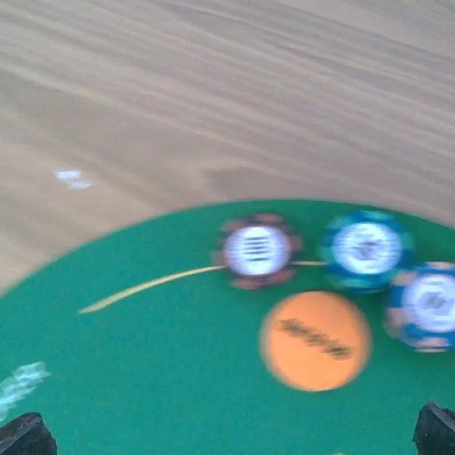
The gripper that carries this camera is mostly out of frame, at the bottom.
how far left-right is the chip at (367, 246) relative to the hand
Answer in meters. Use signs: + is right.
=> 0.065
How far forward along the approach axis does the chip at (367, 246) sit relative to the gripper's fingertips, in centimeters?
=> 13.6
